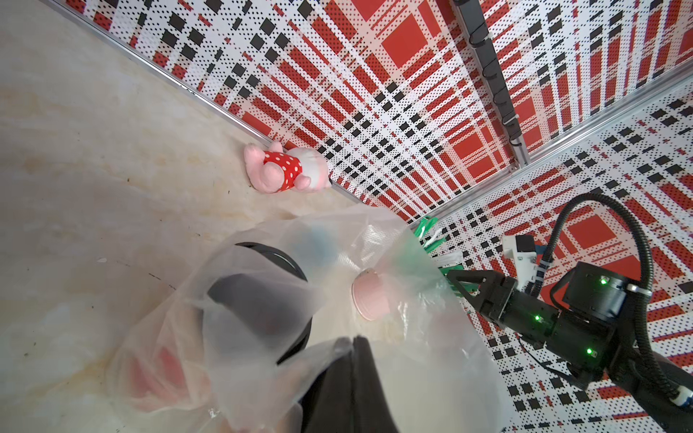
The depth of pixel <462, 157> is 75 cm.
The depth of pixel <100, 115> is 31 cm.
The depth of pixel <589, 124> is 69 cm.
The depth of pixel <345, 111> is 59 cm.
The depth of pixel <633, 27> is 51 cm.
